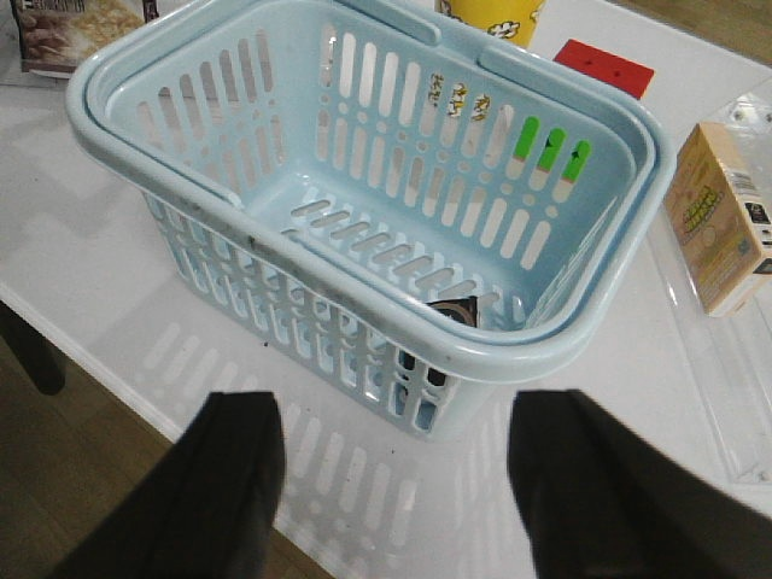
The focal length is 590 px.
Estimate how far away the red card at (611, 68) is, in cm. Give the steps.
Actual size: about 8.7 cm
Endpoints: (564, 47), (648, 85)
Apparent size = sqrt((648 - 564)^2 + (85 - 47)^2) = 92 px
Distance from the camera = focal length * actual size / apparent size = 590 * 8.7 / 92 = 55.8 cm
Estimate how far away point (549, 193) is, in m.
0.424
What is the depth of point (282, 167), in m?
0.531
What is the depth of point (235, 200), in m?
0.296
